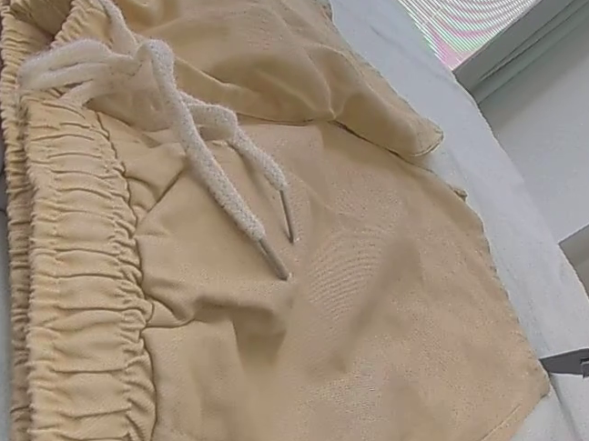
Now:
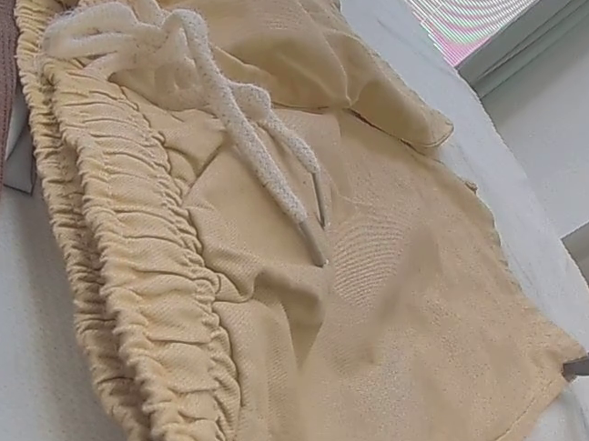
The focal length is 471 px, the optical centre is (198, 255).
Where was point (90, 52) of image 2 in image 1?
[67, 82]
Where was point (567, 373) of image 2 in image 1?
[555, 377]
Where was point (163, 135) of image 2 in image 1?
[124, 166]
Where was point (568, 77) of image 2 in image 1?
[567, 80]
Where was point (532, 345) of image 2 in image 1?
[518, 350]
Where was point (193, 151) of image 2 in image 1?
[152, 179]
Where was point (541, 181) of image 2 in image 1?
[540, 184]
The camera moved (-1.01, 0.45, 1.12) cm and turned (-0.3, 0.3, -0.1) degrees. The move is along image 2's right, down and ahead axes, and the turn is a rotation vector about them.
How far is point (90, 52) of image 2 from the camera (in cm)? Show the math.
Match in image 1: (67, 82)
Lens distortion: too large to triangulate
Depth by eye ≈ 12.7 cm
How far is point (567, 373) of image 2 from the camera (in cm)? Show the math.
Match in image 1: (555, 377)
Lens distortion: too large to triangulate
Depth by eye ≈ 37.4 cm
